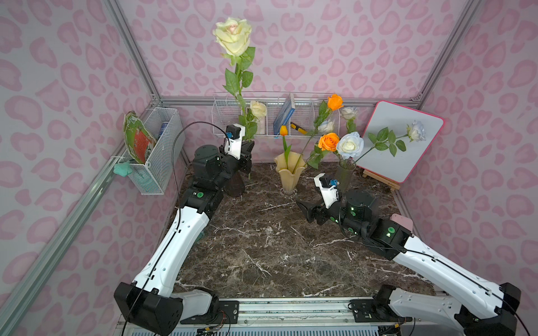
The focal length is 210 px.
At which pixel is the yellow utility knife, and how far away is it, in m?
(295, 126), 0.997 m
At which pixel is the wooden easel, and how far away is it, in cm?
(393, 186), 107.3 cm
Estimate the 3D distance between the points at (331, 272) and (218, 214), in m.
0.565
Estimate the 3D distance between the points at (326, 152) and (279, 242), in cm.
44.0
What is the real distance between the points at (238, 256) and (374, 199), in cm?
62.5
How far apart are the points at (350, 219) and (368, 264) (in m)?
0.471
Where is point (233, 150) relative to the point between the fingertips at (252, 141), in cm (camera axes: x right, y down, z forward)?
-4.3, 3.9, -8.9
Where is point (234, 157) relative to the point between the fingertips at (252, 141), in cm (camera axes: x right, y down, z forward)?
-4.2, 5.8, -8.1
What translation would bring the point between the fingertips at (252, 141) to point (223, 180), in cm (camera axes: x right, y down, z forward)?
-6.6, 12.4, -11.3
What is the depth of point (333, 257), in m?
0.876
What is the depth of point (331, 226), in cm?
96.9
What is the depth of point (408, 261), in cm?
45.6
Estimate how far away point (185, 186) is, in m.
1.137
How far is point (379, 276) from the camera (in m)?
0.828
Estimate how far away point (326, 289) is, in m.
0.800
